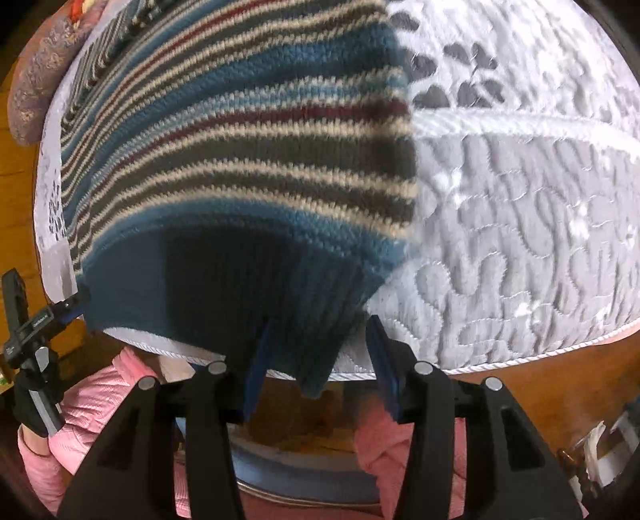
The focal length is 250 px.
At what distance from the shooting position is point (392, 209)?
105 mm

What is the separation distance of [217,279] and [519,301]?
0.171 m

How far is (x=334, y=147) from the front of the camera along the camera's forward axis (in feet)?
0.343

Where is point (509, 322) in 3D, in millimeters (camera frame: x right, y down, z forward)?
(101, 32, 101)

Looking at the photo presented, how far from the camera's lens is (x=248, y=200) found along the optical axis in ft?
0.401

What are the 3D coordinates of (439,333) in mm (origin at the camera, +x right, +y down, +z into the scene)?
(61, 37, 114)

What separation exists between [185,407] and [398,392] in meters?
0.070

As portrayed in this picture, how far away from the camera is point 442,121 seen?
95mm

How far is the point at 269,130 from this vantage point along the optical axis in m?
0.109

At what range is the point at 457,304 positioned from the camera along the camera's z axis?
4.28 inches

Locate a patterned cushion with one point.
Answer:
(40, 80)

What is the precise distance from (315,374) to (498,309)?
0.108 m

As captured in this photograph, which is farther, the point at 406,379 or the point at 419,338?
the point at 419,338

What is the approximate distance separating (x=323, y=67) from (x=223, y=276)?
12.6cm

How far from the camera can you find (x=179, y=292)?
148 millimetres

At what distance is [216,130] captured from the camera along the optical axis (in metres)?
0.115

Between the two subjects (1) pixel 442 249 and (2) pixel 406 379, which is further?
(1) pixel 442 249

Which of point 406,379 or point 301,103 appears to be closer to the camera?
point 406,379
